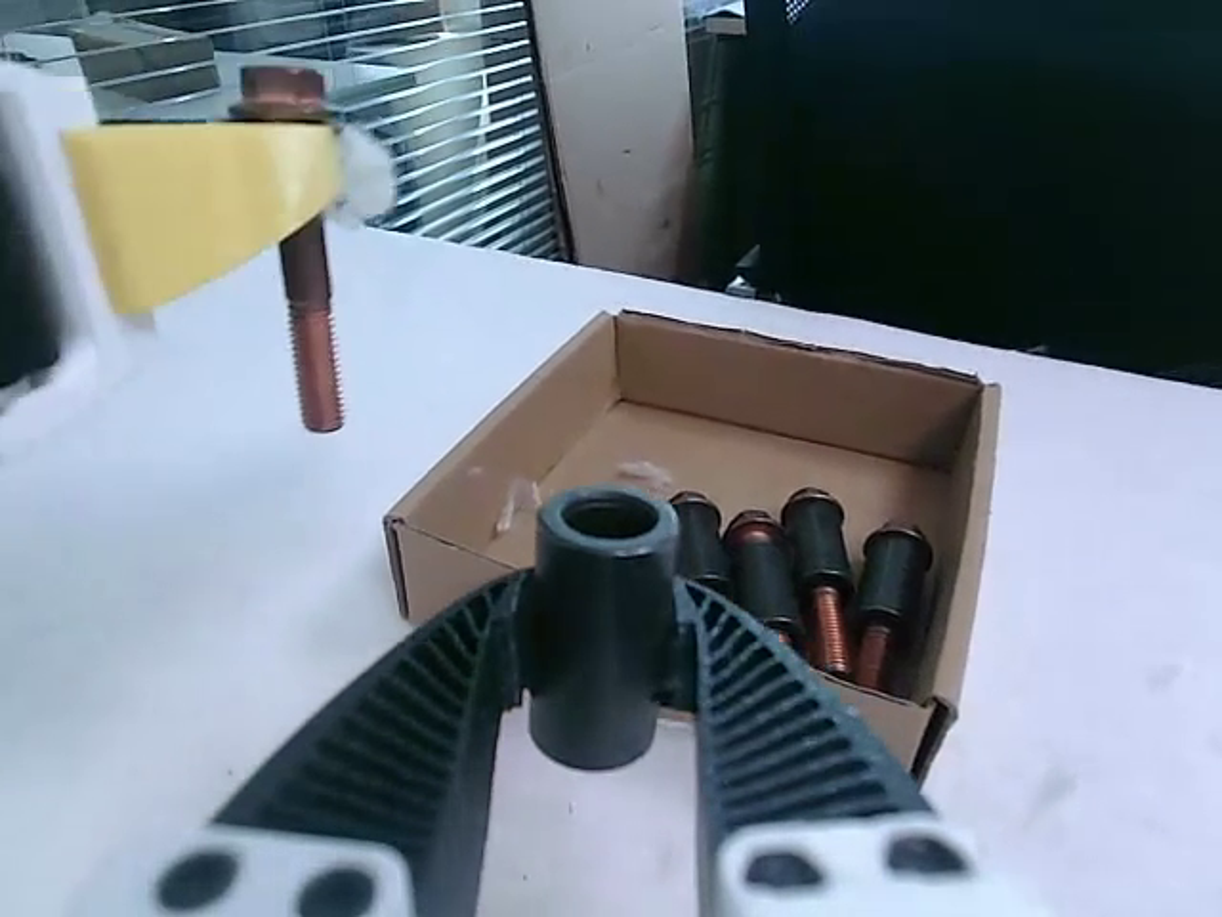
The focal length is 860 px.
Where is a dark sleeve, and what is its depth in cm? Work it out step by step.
Location: (602, 621)
Endpoints: (588, 769), (615, 488)
Size in the image = sqrt((615 - 588)**2 + (769 - 488)**2) = 282 px
Physical size ~ 4.2 cm
Distance from the camera = focal length * physical size / size in the image = 860 * 4.2 / 282 = 12.8 cm
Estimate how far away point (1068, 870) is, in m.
0.200
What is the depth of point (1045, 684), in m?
0.245
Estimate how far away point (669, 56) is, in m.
1.370
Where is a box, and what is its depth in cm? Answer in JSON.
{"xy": [459, 524], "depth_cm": 27.3}
